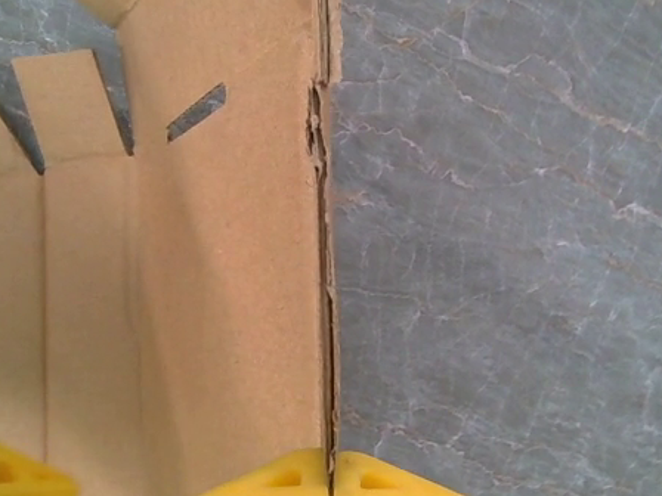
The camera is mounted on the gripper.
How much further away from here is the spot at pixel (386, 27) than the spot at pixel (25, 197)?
Around 4.7 cm.

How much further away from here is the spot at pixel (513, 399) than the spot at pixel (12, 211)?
Around 4.1 cm.

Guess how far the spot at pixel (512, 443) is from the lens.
Around 28.3 cm.

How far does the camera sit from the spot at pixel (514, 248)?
Around 29.1 cm.

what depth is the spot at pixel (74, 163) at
Around 25.7 cm.

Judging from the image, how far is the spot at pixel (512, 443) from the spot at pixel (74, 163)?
Around 24.6 cm.

